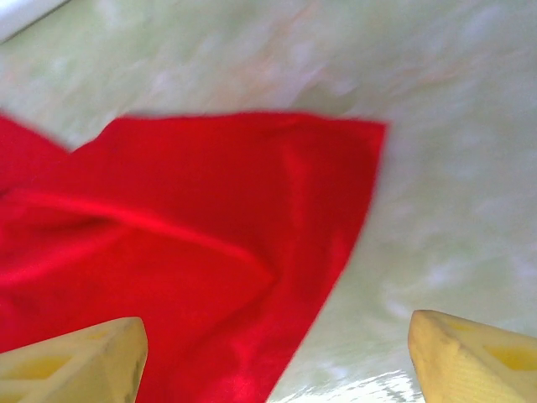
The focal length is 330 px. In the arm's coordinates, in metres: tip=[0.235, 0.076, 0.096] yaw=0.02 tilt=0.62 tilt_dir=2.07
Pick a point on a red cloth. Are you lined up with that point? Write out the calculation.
Red cloth: at (211, 228)
Spot straight below the gripper: (326, 287)
Gap right in the image ≈ -0.061 m
Gap up in the image ≈ 0.032 m
Image right, in the arm's axes = (cos(yaw), sin(yaw)) = (cos(0.02), sin(0.02)) = (1.000, 0.020)
Image up, in the arm's axes = (-sin(yaw), cos(yaw)) = (-0.020, 1.000)
Move = gap right × image right + gap up × image up = -0.061 × (1.000, 0.020) + 0.032 × (-0.020, 1.000) = (-0.062, 0.031) m
Goal = tip + move = (0.235, 0.076) + (-0.062, 0.031) = (0.173, 0.107) m
Distance to move = √((-0.062)² + 0.031²) = 0.069 m
Lined up (within 0.02 m)? 0.069 ≥ 0.02, so no
